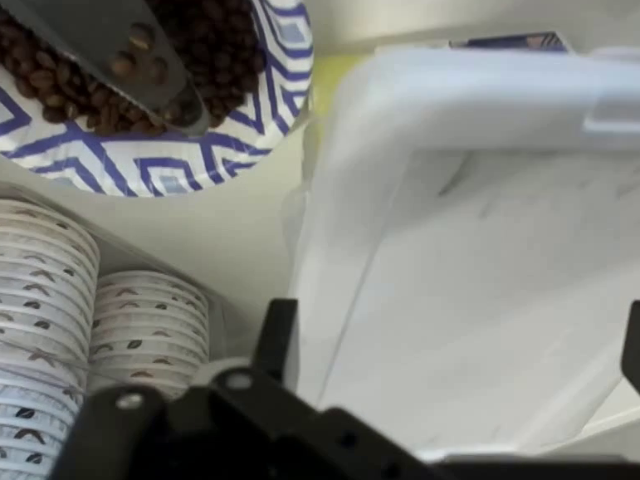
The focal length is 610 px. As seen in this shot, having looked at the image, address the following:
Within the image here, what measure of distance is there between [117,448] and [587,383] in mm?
326

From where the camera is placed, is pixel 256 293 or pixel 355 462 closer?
pixel 355 462

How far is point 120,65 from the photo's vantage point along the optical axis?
0.23 m

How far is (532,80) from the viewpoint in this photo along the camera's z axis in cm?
16.1

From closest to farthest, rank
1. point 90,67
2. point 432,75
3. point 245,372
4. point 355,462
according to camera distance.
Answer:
point 355,462 → point 245,372 → point 432,75 → point 90,67

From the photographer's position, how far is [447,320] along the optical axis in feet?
0.87

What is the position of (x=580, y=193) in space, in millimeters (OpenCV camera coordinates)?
(90, -16, 207)

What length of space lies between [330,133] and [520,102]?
53 mm

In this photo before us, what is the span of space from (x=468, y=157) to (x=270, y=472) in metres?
0.12

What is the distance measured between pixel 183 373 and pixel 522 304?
0.681ft

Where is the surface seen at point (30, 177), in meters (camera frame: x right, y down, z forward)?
(-0.153, -0.033, 0.329)

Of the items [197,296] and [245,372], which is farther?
[197,296]

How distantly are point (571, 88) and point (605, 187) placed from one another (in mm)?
57

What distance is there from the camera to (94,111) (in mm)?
286

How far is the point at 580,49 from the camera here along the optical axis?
0.31 metres

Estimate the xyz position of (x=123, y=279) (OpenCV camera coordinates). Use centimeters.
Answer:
(-12.4, 2.5, 39.0)

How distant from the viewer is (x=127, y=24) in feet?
0.73

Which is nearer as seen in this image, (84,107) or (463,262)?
(463,262)

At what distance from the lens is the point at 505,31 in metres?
0.30

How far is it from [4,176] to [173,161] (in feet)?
0.32

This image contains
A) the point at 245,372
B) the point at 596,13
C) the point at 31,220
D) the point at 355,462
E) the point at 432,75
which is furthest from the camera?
the point at 31,220

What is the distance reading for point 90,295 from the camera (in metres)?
0.35

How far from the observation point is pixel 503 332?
284 millimetres
